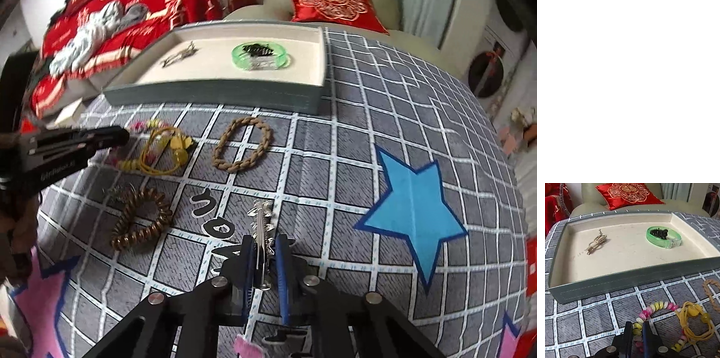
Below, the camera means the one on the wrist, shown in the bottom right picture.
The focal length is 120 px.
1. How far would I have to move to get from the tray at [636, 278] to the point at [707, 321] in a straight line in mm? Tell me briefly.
Roughly 108mm in a straight line.
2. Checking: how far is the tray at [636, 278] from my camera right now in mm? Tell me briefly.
Roughly 153mm from the viewpoint.
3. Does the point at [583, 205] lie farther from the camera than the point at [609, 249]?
Yes.
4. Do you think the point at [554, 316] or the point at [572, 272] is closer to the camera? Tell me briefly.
Looks like the point at [554, 316].
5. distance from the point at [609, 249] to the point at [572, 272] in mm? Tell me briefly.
Roughly 78mm in a straight line.
